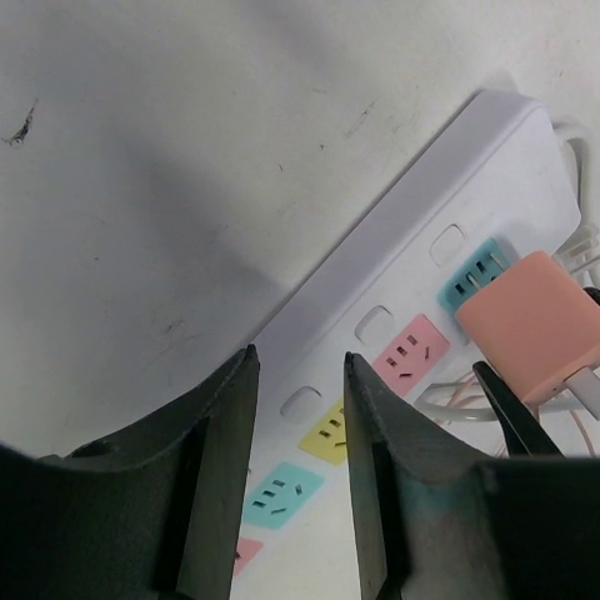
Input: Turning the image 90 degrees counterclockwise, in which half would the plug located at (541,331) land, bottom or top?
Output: top
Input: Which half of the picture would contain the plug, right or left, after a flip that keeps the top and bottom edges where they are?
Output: left
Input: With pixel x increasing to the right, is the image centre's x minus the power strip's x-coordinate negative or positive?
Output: negative
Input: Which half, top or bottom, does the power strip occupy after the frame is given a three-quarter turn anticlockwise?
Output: bottom
